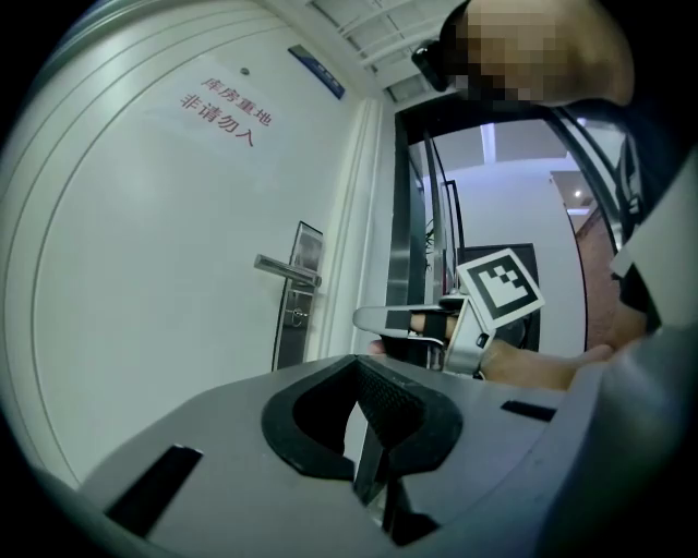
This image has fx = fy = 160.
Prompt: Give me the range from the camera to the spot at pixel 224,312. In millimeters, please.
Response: 224

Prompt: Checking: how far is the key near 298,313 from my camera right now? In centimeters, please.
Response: 32.6

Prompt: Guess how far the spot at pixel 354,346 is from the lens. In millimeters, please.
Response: 398

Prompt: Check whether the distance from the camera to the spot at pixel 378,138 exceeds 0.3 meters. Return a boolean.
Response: true

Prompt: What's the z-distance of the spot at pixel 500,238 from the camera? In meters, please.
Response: 2.517

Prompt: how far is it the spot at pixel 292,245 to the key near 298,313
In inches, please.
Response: 5.6

